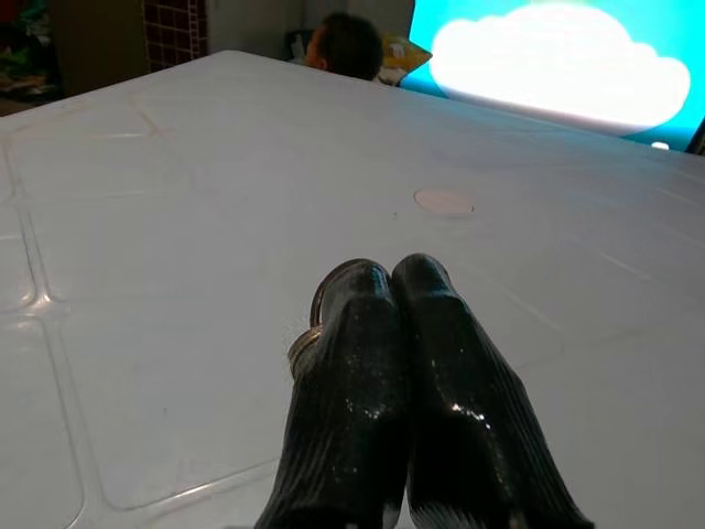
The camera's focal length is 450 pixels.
Question: Tell me the depth offset from point x=99, y=467 to point x=584, y=315.
Answer: 10.8 cm

Question: How far from the camera would you say point x=240, y=321 is?
Answer: 21.6 cm

Question: Is it the case that point x=100, y=259 is closer to the camera than point x=227, y=507? Answer yes or no.
Answer: no

Question: How much distance separates the camera from point x=300, y=250?
Answer: 27.2 cm

Question: Looking at this photo, what's the depth of point x=52, y=445?
Answer: 15.4 cm

Question: Not the pixel distance, the real one: how far is point x=52, y=445 from point x=227, y=507?
Answer: 6.6 cm

